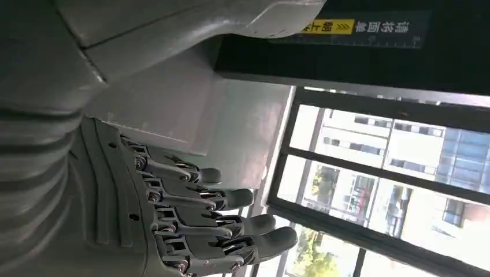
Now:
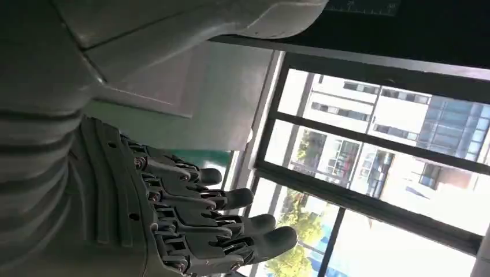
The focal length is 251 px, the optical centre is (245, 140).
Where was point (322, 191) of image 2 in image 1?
[338, 229]
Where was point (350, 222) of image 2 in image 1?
[371, 265]
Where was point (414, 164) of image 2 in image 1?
[434, 199]
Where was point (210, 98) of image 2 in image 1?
[224, 135]
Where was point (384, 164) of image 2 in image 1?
[402, 200]
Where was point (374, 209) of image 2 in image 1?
[395, 250]
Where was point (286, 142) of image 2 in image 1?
[299, 178]
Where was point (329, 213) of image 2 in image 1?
[346, 253]
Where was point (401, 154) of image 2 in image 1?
[420, 189]
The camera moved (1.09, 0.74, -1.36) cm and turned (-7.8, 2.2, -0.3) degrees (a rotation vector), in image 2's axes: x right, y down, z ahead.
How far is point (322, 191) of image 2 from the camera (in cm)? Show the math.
Match in image 1: (338, 229)
Lens distortion: small
Without the rotation = (338, 229) rotated by (7.8, -2.2, 0.3) degrees = (324, 192)
Disparity in x = 324 - 322 = 2 px, too small to triangulate
Estimated depth ≈ 233.9 cm
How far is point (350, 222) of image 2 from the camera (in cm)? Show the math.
Match in image 1: (371, 265)
Lens distortion: small
Without the rotation = (371, 265) rotated by (7.8, -2.2, 0.3) degrees = (352, 224)
Disparity in x = 352 - 350 = 2 px, too small to triangulate
Estimated depth ≈ 225.2 cm
